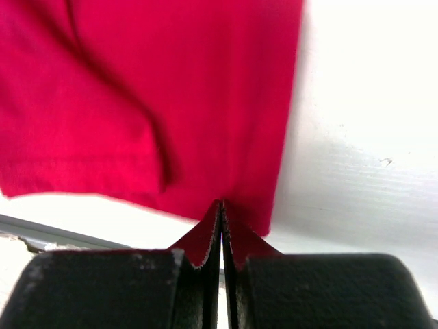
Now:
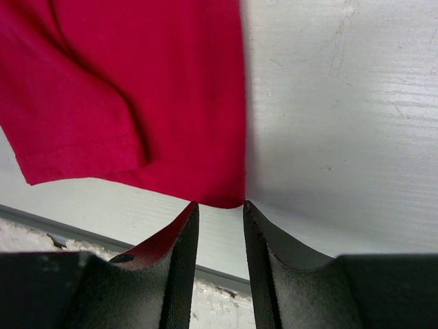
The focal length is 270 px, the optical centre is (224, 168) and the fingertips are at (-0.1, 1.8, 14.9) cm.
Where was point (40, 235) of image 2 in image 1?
[10, 239]
